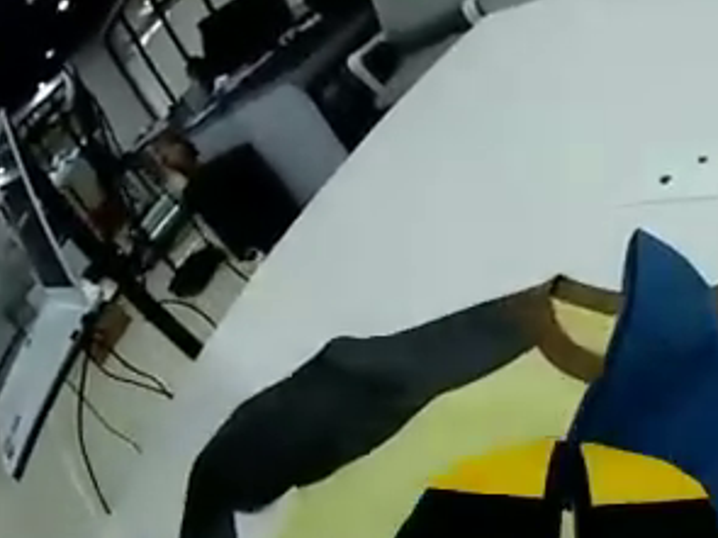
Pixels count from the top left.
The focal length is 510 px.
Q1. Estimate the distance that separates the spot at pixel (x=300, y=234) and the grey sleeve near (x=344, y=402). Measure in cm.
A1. 32.8 cm

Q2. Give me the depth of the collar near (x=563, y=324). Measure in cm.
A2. 29.2 cm

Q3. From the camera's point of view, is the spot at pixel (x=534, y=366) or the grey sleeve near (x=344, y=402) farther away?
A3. the grey sleeve near (x=344, y=402)

